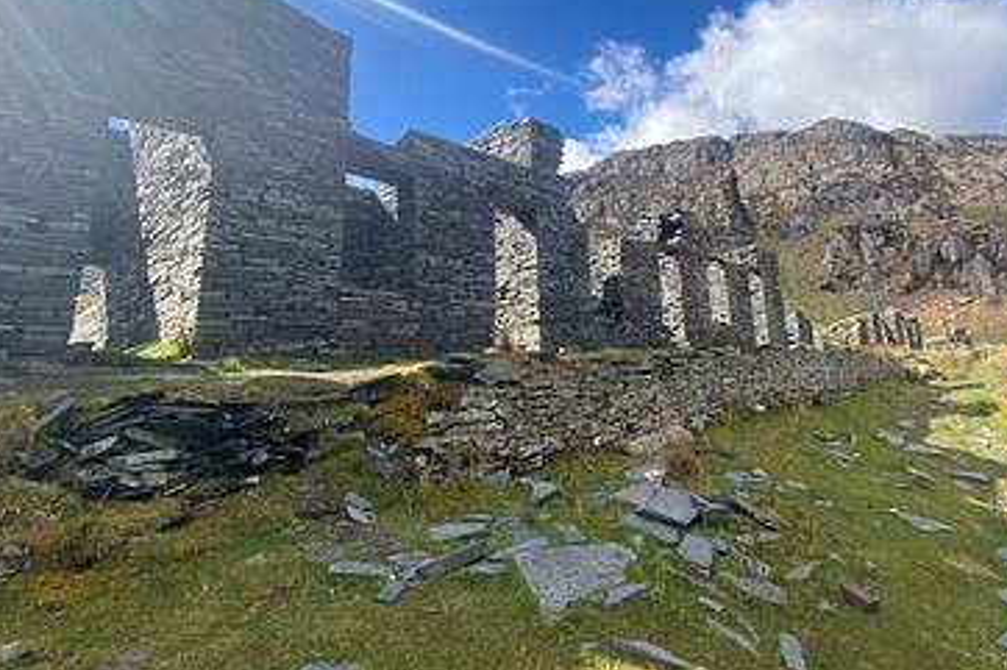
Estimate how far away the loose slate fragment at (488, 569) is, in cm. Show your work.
Opposite edges: (470, 565), (506, 570)
True size ≈ 29.6 cm
Size in pixels = √((506 − 470)² + (570 − 565)²) = 36 px
Focal length ≈ 600 px
Distance = focal length × true size / size in pixels = 600 × 29.6 / 36 = 493.3 cm
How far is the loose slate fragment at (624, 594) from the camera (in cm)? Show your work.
Opposite edges: (601, 604), (646, 582)
True size ≈ 38.7 cm
Size in pixels = √((646 − 601)² + (604 − 582)²) = 50 px
Distance = focal length × true size / size in pixels = 600 × 38.7 / 50 = 464.4 cm
